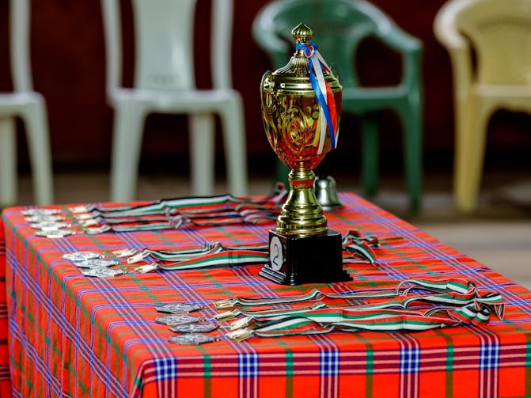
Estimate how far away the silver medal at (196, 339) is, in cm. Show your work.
Endpoints: (169, 339), (218, 339)
Real size ≈ 6.3 cm
Size in the image = 218 - 169 = 49 px
Focal length ≈ 1860 px
Distance = focal length × real size / size in the image = 1860 × 6.3 / 49 = 239.1 cm
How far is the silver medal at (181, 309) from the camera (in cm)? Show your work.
Endpoints: (155, 308), (202, 308)
Real size ≈ 6.4 cm
Size in the image = 202 - 155 = 47 px
Distance = focal length × real size / size in the image = 1860 × 6.4 / 47 = 253.3 cm
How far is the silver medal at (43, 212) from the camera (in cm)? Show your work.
Endpoints: (21, 212), (61, 211)
Real size ≈ 6.8 cm
Size in the image = √((61 - 21)² + (212 - 211)²) = 40 px
Distance = focal length × real size / size in the image = 1860 × 6.8 / 40 = 316.2 cm
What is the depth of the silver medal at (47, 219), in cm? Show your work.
Endpoints: (25, 219), (65, 218)
Real size ≈ 6.7 cm
Size in the image = √((65 - 25)² + (219 - 218)²) = 40 px
Distance = focal length × real size / size in the image = 1860 × 6.7 / 40 = 311.6 cm
